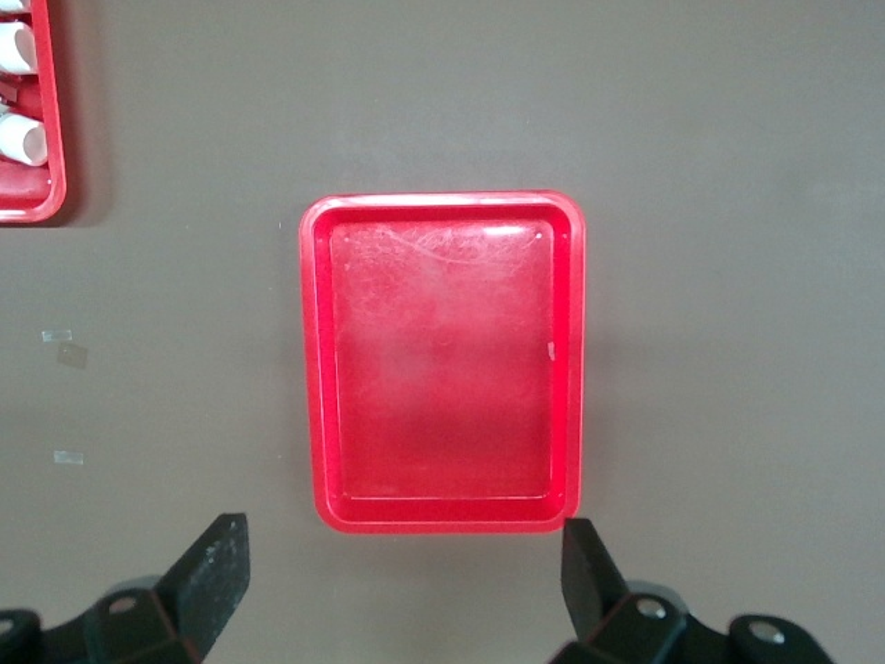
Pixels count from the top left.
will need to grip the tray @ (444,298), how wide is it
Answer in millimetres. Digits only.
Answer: 267
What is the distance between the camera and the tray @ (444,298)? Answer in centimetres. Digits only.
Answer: 53.2
